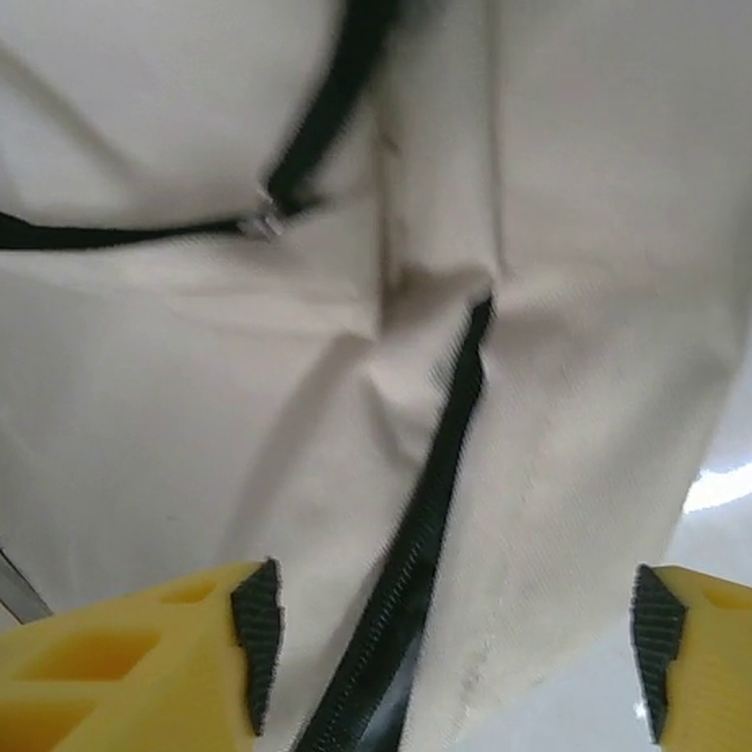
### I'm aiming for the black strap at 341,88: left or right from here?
left

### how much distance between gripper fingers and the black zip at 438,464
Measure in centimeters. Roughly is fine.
6

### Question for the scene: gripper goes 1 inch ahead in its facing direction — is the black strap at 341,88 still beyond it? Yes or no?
Yes.

